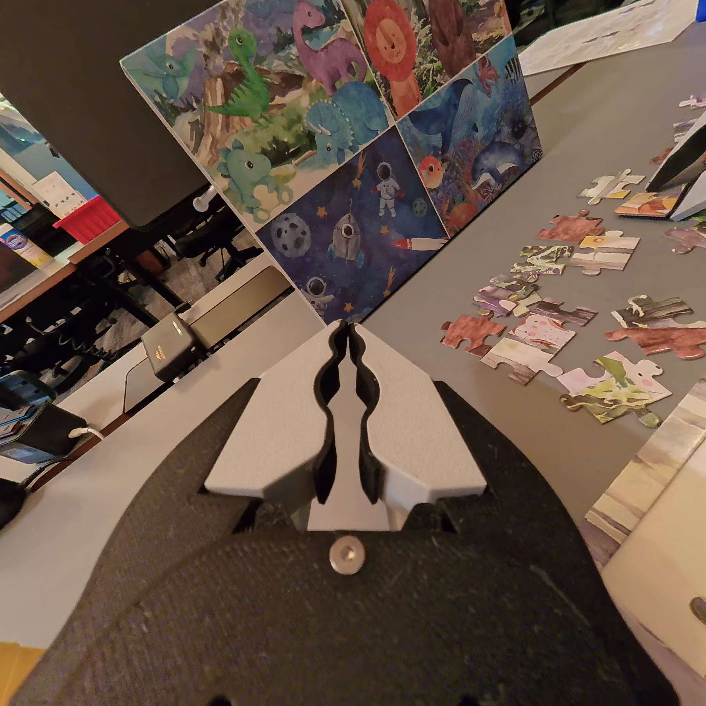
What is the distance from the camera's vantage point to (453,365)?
20.2cm

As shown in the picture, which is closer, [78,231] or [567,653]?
[567,653]

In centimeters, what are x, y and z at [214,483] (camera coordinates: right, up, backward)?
(-3.1, -2.9, -6.5)

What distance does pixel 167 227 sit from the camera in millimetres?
1585

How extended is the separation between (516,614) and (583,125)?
46.4 cm

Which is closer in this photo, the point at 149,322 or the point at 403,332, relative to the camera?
the point at 403,332

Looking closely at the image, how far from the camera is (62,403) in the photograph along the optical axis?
1.447ft

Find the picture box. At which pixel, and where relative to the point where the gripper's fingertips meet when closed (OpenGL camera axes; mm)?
[343,153], offset (-7, 142, -79)

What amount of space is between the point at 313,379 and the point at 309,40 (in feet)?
0.822

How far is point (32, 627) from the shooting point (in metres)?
0.211

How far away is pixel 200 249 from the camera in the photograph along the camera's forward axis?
1.833m

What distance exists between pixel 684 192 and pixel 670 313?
9.5cm

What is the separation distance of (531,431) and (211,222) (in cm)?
211.4

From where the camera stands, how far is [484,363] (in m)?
0.194

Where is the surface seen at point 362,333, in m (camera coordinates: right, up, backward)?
(0.004, 0.008, -0.120)

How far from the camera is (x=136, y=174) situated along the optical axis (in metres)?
0.207

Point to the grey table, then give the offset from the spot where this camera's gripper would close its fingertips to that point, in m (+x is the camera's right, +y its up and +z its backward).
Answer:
[541,450], offset (0.095, -0.064, 0.003)

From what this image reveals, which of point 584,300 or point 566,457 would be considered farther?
point 584,300

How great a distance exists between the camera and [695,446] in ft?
0.415
